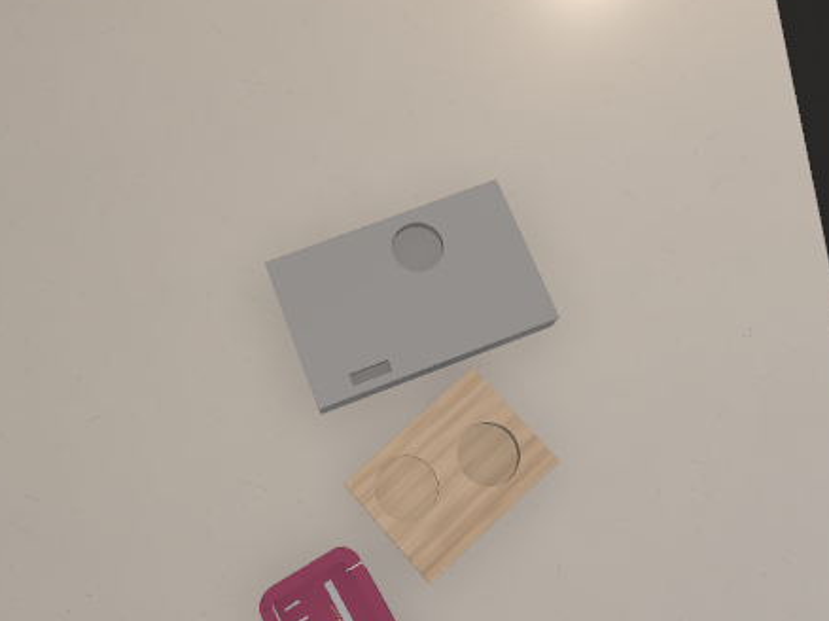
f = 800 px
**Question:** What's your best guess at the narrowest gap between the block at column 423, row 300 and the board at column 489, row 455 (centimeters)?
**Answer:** 1cm.

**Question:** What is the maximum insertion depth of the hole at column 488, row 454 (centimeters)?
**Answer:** 1cm.

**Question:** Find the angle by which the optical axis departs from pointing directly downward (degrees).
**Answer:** 15 degrees.

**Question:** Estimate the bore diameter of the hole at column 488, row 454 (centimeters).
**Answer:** 4cm.

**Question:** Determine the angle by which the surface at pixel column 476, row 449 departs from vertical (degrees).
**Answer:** 90 degrees.

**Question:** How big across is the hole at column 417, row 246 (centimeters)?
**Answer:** 4cm.

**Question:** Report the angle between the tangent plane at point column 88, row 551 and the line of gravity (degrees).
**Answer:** 90 degrees.

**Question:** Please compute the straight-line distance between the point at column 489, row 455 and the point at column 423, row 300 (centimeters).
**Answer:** 11cm.

